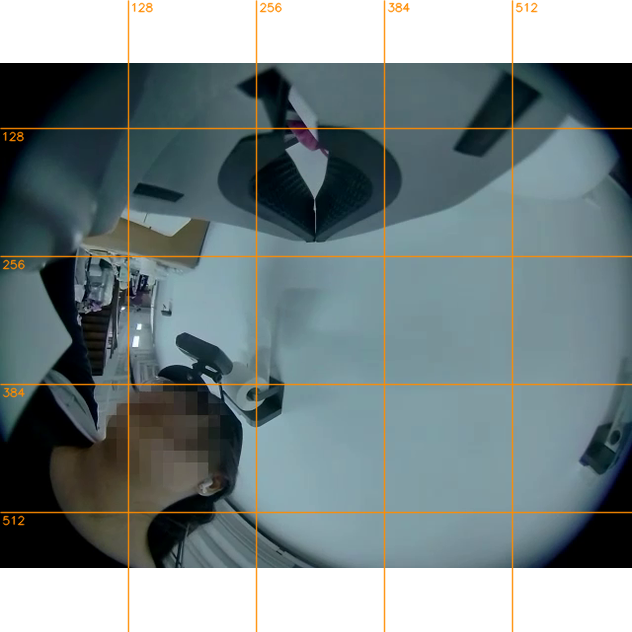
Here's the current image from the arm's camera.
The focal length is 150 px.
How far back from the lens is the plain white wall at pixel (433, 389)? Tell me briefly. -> 21.1 centimetres or so.
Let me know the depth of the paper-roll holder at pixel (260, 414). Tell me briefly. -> It's roughly 32.3 centimetres from the lens.
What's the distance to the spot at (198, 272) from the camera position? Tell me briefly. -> Somewhere near 75.7 centimetres.
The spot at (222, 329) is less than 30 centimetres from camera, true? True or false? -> False
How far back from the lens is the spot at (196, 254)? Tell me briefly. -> Approximately 75.8 centimetres.
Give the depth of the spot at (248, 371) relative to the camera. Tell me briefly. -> Roughly 33.6 centimetres from the viewpoint.
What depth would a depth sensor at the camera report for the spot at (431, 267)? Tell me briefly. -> Estimated at 22.5 centimetres.
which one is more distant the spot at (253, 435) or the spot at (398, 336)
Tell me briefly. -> The spot at (253, 435) sits farther back.
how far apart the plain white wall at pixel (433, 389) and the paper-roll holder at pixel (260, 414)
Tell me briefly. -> About 38.7 centimetres, straight-line.
